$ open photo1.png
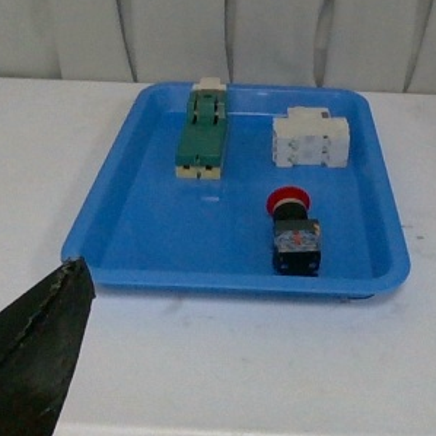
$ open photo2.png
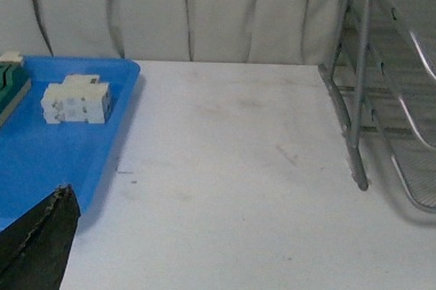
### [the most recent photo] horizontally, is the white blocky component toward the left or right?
left

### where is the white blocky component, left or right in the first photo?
right

